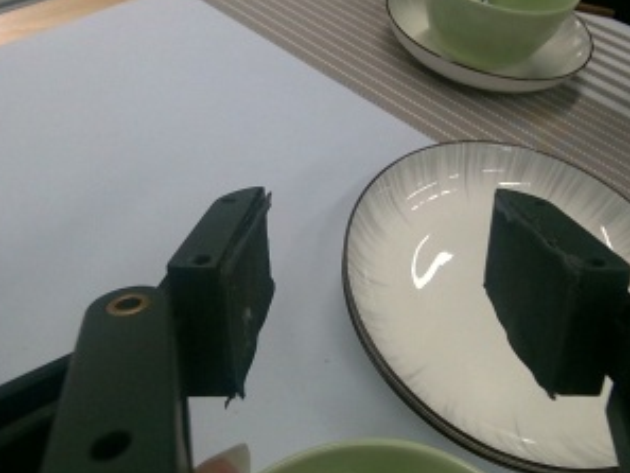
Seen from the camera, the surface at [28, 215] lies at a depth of 10.7 in.
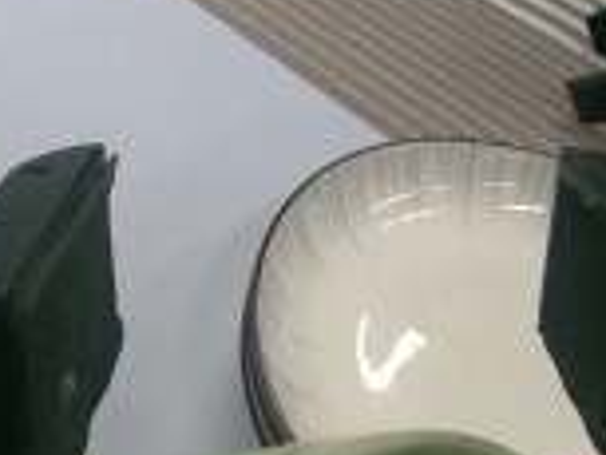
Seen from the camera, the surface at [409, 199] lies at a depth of 12.5 in.
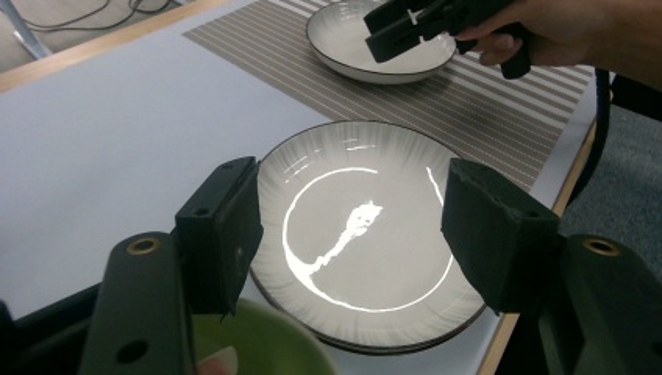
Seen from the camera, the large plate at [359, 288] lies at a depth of 8.9 in.
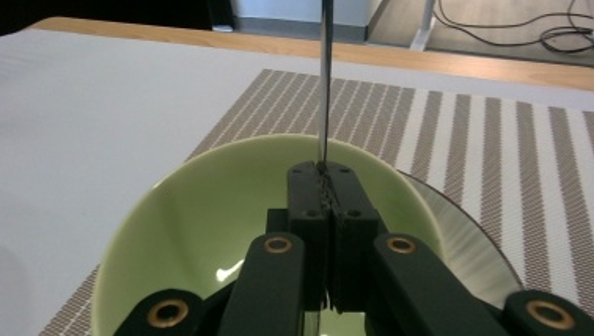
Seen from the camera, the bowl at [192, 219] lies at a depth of 6.3 in.
